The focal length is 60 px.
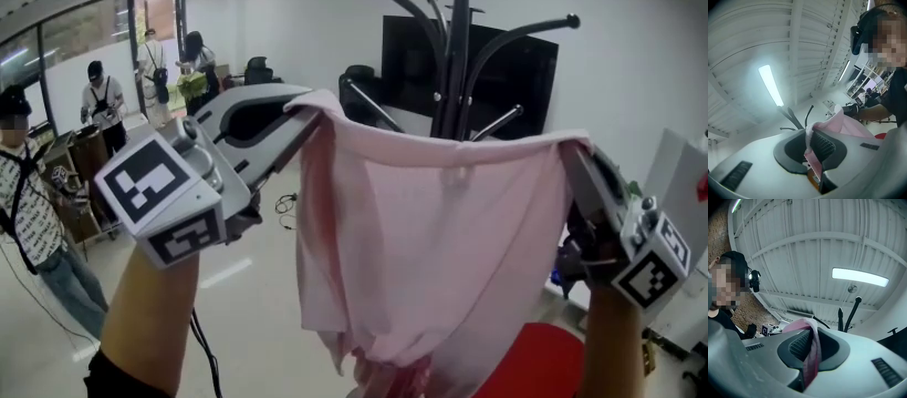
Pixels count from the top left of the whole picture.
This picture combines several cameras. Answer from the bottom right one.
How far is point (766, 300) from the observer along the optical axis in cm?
354.5

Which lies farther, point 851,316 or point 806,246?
point 806,246

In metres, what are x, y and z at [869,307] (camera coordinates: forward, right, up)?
(1.302, 2.026, -0.311)

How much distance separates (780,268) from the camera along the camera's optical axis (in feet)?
5.318

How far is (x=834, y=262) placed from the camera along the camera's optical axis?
3.398 ft

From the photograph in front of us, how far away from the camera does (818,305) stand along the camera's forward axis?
7.251 ft

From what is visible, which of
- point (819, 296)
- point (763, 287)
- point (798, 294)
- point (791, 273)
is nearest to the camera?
point (791, 273)

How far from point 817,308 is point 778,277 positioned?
1916 mm

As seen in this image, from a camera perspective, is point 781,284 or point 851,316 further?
point 781,284

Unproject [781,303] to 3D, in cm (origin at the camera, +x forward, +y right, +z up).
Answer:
(311.0, -143.2, -26.4)

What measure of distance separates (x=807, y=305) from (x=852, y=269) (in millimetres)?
2076

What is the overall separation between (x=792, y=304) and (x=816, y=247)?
254.3 centimetres

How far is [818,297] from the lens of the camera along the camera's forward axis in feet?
6.344

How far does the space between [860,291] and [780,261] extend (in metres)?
2.420

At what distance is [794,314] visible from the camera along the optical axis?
2.840 meters

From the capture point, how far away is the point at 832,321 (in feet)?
9.487

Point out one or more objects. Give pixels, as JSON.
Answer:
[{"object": "cloth", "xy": [811, 356]}]

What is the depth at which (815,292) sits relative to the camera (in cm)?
181.5
